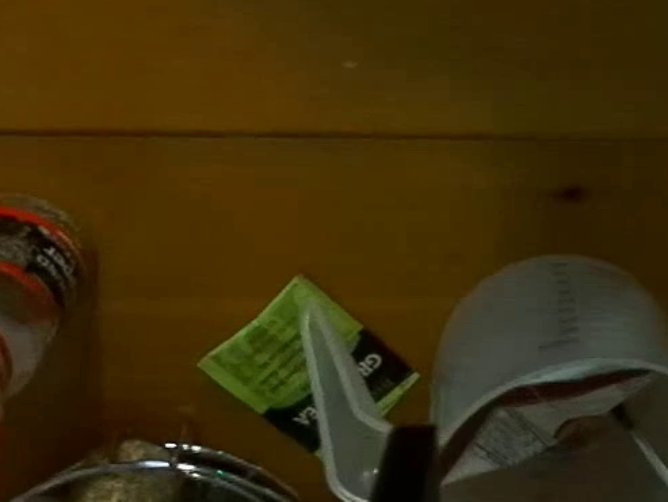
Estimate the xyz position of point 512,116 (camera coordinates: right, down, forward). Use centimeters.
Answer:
(7.2, -5.5, 40.1)

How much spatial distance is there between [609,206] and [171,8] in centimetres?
18.8

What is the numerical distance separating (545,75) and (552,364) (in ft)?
0.436

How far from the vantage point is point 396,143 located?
41.0cm

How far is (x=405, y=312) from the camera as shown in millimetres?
443

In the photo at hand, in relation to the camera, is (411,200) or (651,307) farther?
(411,200)

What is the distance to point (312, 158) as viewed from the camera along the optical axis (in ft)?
1.367

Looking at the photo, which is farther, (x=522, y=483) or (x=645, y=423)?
(x=522, y=483)

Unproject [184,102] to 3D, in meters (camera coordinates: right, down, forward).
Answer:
(-0.056, -0.057, 0.411)

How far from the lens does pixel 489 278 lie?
0.427 meters

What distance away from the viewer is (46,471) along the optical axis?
488mm

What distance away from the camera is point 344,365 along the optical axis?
1.190ft

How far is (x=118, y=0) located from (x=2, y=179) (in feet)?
0.294

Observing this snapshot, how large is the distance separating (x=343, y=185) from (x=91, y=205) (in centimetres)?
10.2

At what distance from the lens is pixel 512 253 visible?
1.399 ft

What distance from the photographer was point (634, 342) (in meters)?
0.323

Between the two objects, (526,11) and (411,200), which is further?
(411,200)

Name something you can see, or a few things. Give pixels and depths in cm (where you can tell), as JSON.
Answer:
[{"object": "translucent plastic cup", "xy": [557, 308], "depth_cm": 35.8}, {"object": "green packet", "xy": [298, 357]}]
